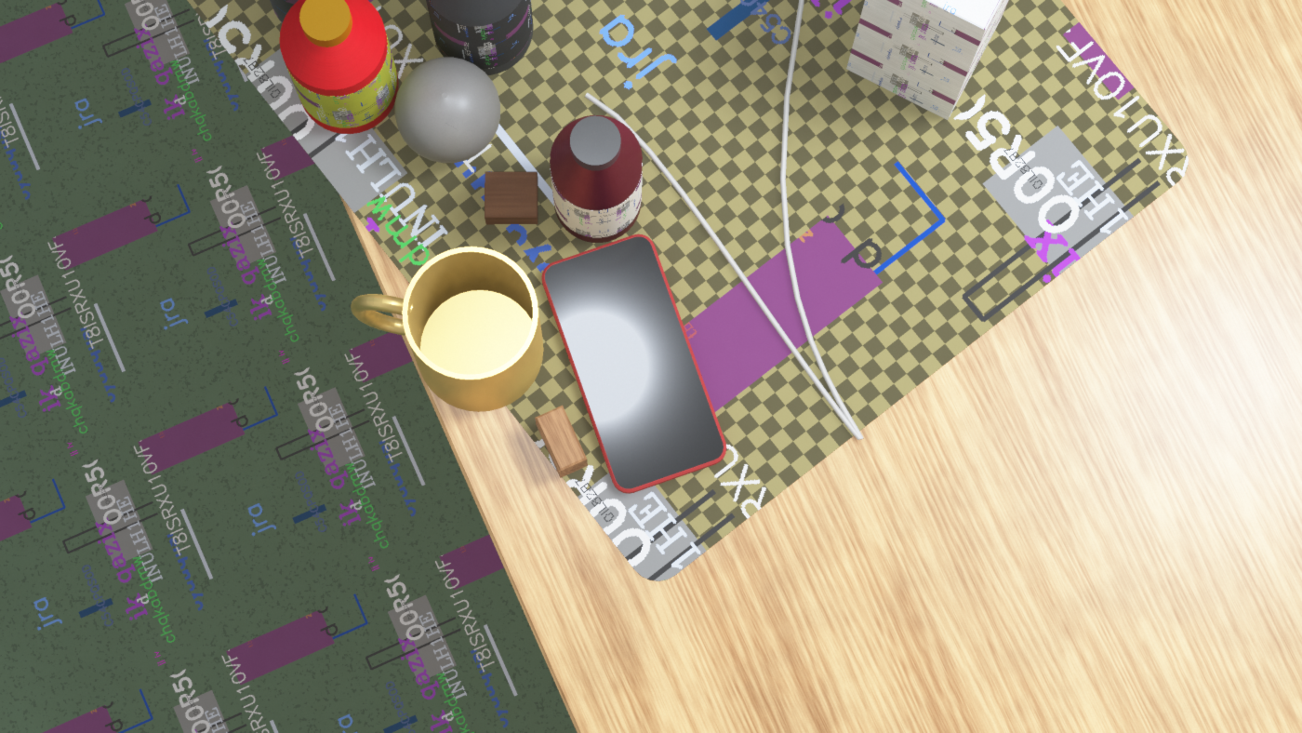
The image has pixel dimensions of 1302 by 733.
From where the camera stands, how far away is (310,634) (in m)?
2.391

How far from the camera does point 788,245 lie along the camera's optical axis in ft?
5.831

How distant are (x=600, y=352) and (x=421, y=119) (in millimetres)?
183

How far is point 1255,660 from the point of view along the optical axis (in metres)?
1.736

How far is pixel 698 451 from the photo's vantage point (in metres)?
1.747

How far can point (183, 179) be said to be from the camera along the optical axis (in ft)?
8.086

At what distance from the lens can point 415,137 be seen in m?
1.740

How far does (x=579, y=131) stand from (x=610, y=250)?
0.143 metres

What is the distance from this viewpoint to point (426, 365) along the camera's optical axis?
1.654m

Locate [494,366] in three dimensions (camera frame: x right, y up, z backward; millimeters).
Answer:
(-99, 0, -1760)

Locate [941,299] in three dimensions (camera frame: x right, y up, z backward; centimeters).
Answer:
(18.5, 4.2, -177.5)

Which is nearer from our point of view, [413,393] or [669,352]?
[669,352]

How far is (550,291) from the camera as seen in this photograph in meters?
1.765

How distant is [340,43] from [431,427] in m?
0.795

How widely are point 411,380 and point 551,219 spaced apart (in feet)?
2.214

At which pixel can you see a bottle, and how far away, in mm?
(596, 178), 1663 mm

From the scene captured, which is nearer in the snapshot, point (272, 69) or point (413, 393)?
point (272, 69)

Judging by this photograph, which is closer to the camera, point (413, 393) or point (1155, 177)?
point (1155, 177)

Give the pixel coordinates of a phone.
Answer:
(633, 364)
